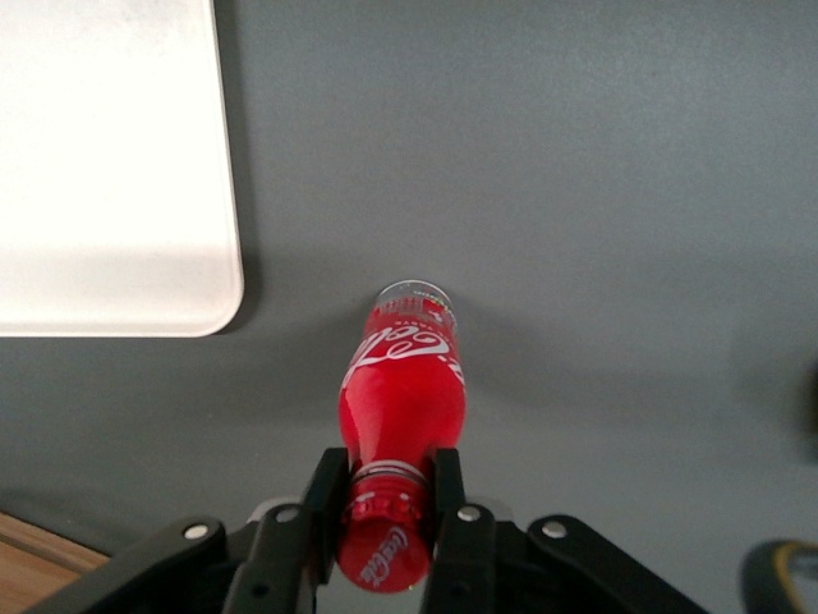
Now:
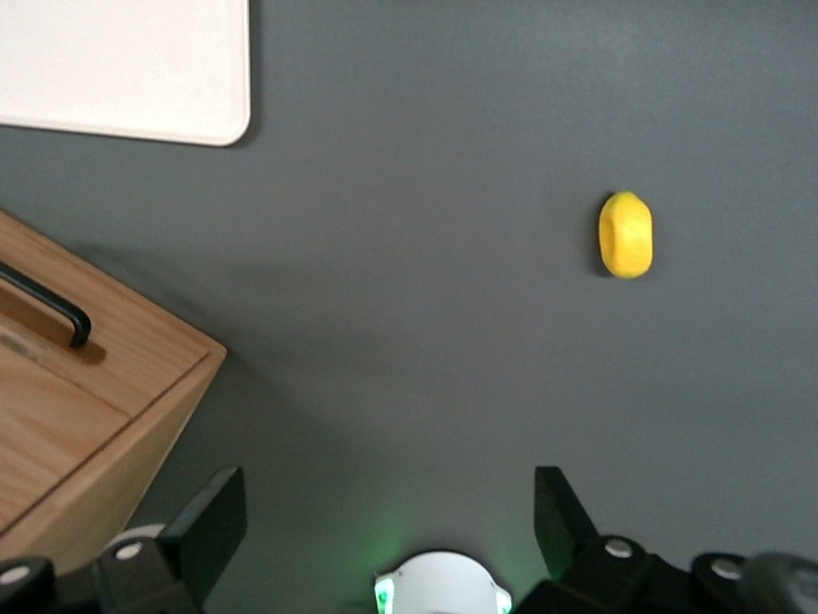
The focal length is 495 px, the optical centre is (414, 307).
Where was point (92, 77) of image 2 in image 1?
out of view
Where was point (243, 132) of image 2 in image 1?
[235, 309]
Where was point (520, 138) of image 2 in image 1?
[701, 273]
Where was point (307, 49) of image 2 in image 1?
[331, 166]
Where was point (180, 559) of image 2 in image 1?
on the gripper
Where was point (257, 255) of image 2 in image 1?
[276, 484]
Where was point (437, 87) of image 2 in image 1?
[559, 206]
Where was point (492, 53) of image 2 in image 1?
[652, 141]
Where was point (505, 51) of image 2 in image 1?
[674, 137]
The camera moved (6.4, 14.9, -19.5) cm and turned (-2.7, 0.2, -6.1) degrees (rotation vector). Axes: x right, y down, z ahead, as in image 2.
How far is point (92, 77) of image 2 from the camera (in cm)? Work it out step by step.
Same point in image 1: out of view, so can't triangulate
Depth ≈ 47.4 cm
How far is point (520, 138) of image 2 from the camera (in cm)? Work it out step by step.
Same point in image 1: (701, 273)
Lens distortion: small
Corrected for the turn = (701, 273) rotated by (2.7, -0.2, 6.1) degrees = (703, 280)
Parallax in x = 703 − 520 = 183 px
Pixels from centre = 703 − 414 = 289 px
Depth = (focal length × move right − pixels from centre × move ahead) / parallax = (495 × 6.4 − 289 × (-19.5)) / 183 = (3168 − (-5635.5)) / 183 = 8803.5 / 183 = 48.1 cm
